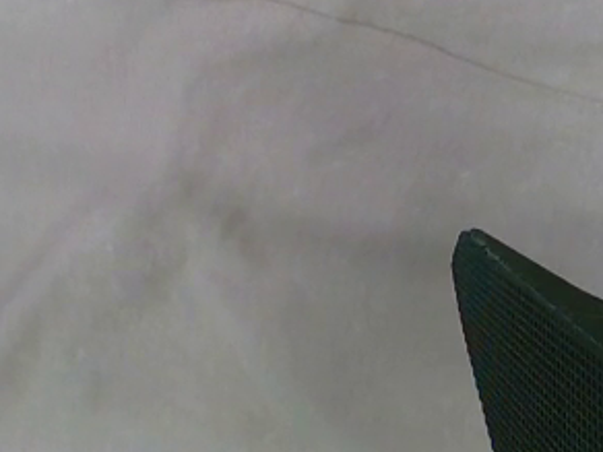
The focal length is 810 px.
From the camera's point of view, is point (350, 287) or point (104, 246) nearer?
point (350, 287)

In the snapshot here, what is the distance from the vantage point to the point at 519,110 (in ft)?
0.655

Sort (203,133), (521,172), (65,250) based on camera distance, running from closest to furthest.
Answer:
(521,172) < (203,133) < (65,250)

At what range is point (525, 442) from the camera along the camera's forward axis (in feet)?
0.384

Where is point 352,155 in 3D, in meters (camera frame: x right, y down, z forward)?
(0.013, -0.019, 0.215)

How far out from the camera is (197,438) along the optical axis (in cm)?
24.5

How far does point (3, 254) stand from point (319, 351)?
10.6 cm

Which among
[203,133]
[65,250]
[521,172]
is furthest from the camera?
[65,250]

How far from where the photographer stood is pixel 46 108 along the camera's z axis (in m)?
0.240

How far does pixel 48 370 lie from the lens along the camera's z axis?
0.842 ft

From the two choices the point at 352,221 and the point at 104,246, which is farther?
the point at 104,246

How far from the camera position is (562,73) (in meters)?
0.195

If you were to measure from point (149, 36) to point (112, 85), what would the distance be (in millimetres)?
19

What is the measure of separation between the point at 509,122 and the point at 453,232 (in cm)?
3.1

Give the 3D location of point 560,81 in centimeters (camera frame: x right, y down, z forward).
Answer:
(6.2, -3.5, 19.6)

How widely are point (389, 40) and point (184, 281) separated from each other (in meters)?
0.090

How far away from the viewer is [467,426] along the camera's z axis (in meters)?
0.219

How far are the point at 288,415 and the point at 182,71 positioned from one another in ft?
0.332

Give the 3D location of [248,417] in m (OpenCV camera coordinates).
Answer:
(-0.015, 0.055, 0.238)

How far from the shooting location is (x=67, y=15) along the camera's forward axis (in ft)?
0.762

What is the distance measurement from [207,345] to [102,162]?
0.062 m

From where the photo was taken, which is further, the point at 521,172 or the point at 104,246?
the point at 104,246

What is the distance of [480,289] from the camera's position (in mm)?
138
